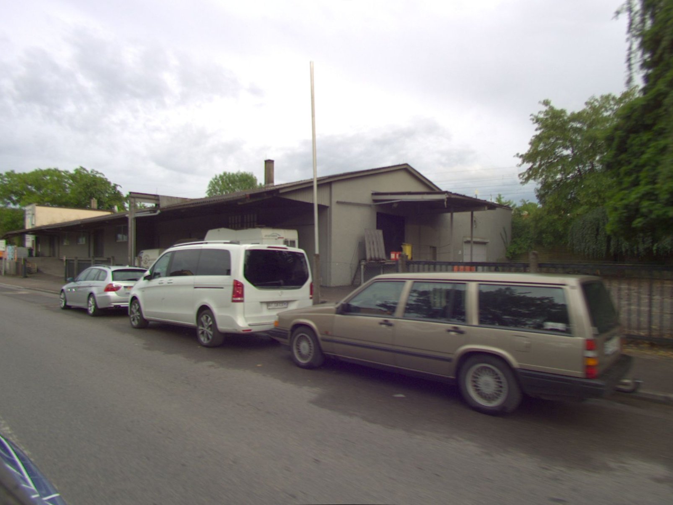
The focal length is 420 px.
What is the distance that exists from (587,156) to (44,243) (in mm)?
57696

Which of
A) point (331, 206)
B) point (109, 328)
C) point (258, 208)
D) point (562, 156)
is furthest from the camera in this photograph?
point (562, 156)

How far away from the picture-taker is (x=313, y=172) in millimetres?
11872

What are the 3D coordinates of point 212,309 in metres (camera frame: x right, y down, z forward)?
(-2.18, 0.98, 7.47)

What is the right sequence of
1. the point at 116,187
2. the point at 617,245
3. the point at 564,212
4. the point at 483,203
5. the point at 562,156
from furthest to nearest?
the point at 116,187, the point at 564,212, the point at 562,156, the point at 617,245, the point at 483,203

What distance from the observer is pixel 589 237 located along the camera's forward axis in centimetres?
2833

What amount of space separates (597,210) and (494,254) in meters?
8.07

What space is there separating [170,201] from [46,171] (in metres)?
56.2

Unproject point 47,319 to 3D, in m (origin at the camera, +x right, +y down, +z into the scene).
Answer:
(-7.77, 1.75, 11.59)

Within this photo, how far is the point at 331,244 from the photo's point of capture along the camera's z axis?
20.3 m

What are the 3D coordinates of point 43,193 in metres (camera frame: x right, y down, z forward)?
(-43.63, -8.51, 64.01)

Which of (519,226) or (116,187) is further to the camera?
(116,187)

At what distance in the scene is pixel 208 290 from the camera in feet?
24.9

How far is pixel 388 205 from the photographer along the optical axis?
23.5m

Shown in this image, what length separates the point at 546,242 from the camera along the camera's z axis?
38.5 m

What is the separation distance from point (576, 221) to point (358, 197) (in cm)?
1811

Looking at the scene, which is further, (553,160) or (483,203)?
(553,160)

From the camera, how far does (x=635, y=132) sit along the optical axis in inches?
267

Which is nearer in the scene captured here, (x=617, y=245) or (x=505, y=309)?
(x=505, y=309)

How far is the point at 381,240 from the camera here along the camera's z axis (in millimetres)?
22032

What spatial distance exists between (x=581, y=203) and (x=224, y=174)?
3945 centimetres

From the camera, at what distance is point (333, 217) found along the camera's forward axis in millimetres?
20353

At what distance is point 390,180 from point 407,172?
1720 mm
